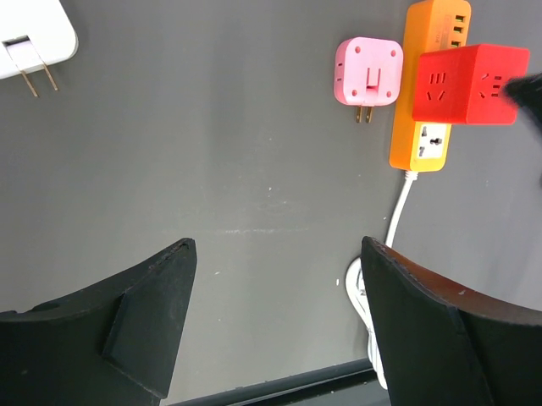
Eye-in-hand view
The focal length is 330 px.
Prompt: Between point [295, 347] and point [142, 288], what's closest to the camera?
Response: point [142, 288]

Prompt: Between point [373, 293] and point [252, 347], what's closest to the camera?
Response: point [373, 293]

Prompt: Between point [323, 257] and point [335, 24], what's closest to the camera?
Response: point [335, 24]

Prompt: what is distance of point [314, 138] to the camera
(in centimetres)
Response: 31.1 cm

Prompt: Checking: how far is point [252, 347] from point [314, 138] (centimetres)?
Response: 22.6 cm

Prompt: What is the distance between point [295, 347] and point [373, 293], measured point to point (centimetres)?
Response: 27.8 cm

